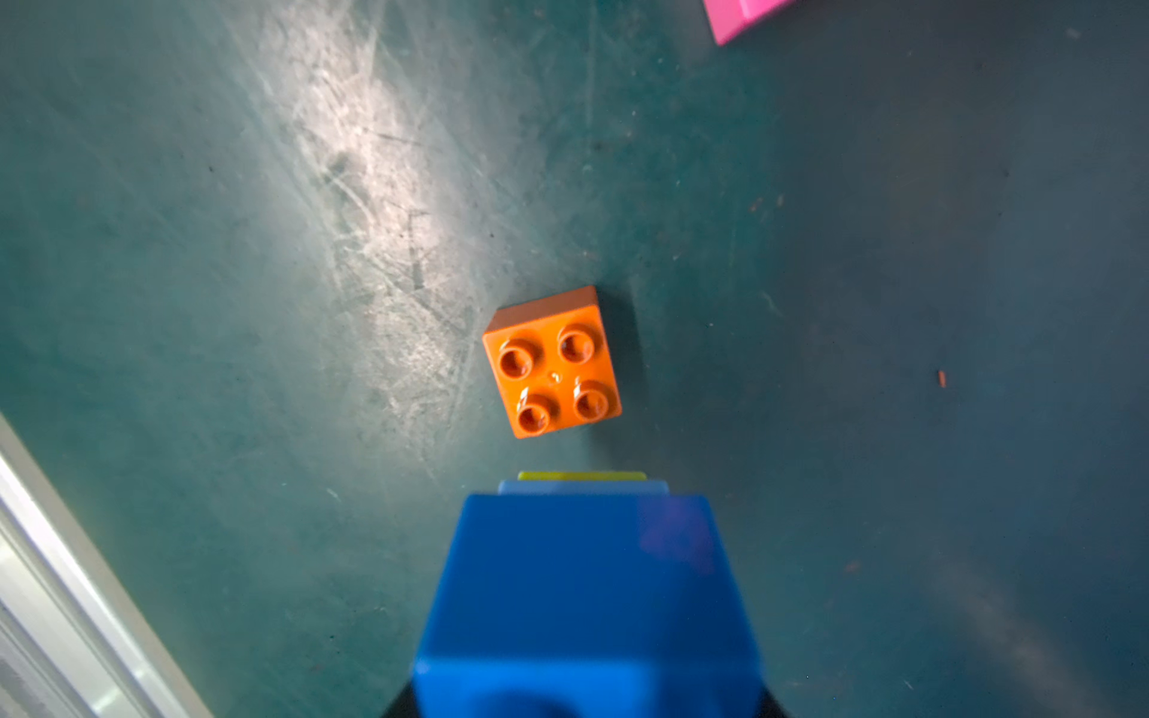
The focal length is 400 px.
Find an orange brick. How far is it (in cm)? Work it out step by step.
Pixel: (544, 337)
Edges: (495, 379), (608, 350)
Apparent span = sqrt((608 - 495)^2 + (379 - 350)^2) = 117 px
Actual span ≈ 3.1 cm
Depth = focal length * actual span / apparent span = 400 * 3.1 / 117 = 10.6 cm
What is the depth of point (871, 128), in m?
0.11
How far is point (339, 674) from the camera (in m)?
0.18
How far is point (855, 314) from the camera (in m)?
0.12
